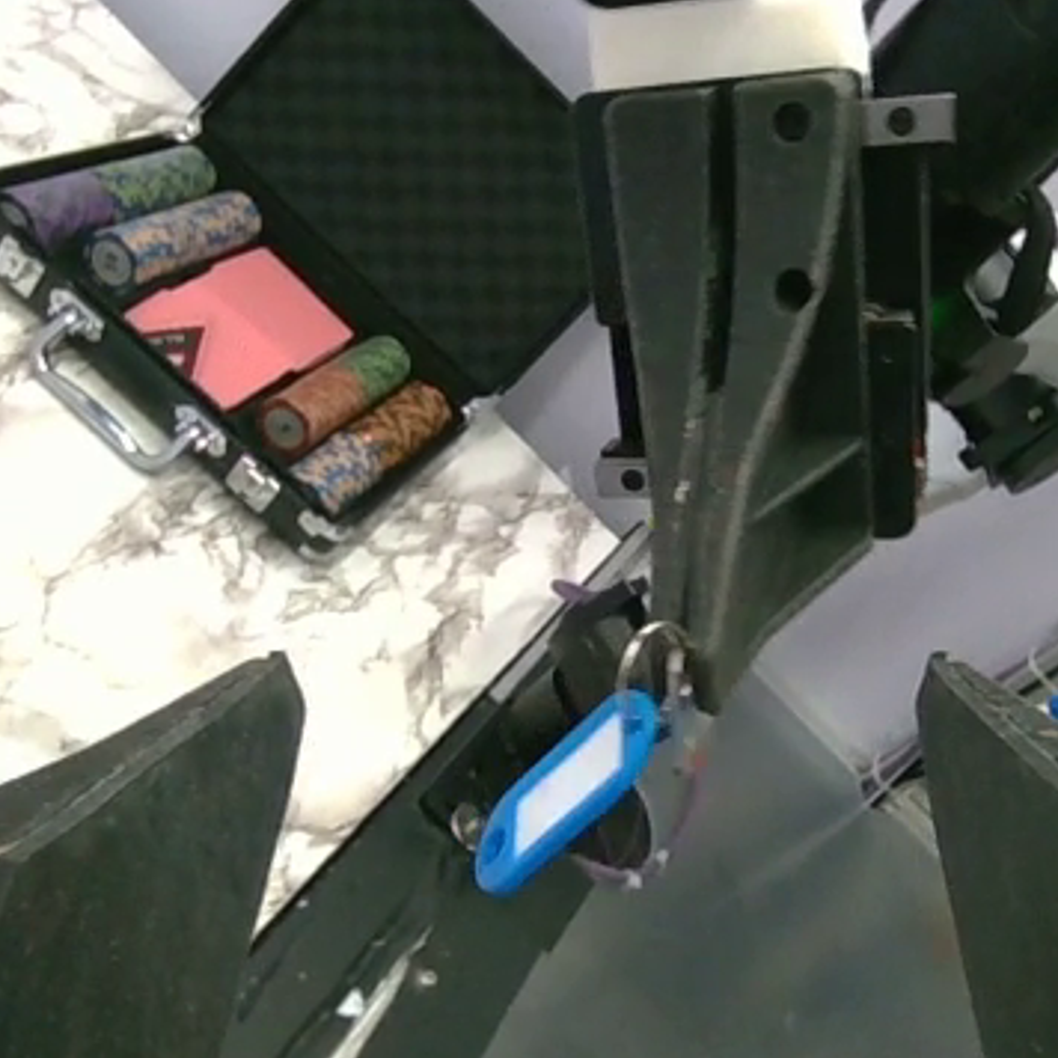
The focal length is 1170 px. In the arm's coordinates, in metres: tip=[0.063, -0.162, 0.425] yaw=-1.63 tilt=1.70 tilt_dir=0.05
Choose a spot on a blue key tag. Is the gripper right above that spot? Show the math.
Blue key tag: at (592, 768)
Spot straight below the gripper: left of the image
Gap right in the image ≈ 0.026 m
Gap up in the image ≈ 0.024 m
Image right, in the arm's axes = (cos(yaw), sin(yaw)) = (cos(-1.63), sin(-1.63)) = (-0.059, -0.998)
Image up, in the arm's axes = (-sin(yaw), cos(yaw)) = (0.998, -0.059)
Move = gap right * image right + gap up * image up = 0.026 * (-0.059, -0.998) + 0.024 * (0.998, -0.059) = (0.022, -0.027) m
New position = tip + move = (0.063, -0.162) + (0.022, -0.027) = (0.085, -0.189) m
Distance to move = sqrt(0.022^2 + (-0.027)^2) = 0.035 m
Lined up (within 0.02 m)? 0.035 >= 0.02, so no
